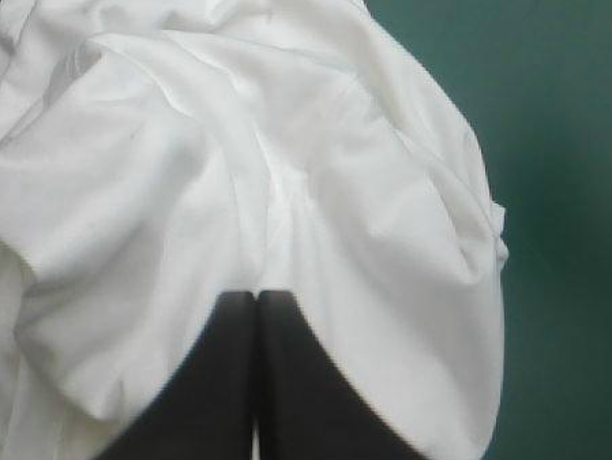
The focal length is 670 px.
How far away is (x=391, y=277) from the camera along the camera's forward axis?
0.248m

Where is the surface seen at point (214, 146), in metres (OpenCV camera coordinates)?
(-0.031, -0.029, 0.229)

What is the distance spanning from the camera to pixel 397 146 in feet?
0.831

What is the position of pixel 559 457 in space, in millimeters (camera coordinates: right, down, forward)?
(100, 90, 291)

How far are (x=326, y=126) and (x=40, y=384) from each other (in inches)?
5.22

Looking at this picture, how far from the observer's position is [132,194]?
0.202 metres

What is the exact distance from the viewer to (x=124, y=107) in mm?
205

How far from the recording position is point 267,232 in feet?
0.807

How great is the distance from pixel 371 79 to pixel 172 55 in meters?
0.094

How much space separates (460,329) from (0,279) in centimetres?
15.7

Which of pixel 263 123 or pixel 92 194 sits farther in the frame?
pixel 263 123

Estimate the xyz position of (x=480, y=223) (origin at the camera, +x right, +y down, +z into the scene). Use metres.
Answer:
(0.064, -0.003, 0.255)

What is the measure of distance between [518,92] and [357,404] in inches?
10.24

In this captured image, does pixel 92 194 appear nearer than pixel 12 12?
Yes

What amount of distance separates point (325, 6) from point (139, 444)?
0.251 meters

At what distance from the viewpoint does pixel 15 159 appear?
20.0 centimetres

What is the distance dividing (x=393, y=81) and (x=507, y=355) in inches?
4.86

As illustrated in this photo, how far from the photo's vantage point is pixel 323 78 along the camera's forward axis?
256 mm

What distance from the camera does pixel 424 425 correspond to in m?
0.249

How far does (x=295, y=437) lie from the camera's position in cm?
7.6

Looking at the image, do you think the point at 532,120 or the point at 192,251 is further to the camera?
the point at 532,120
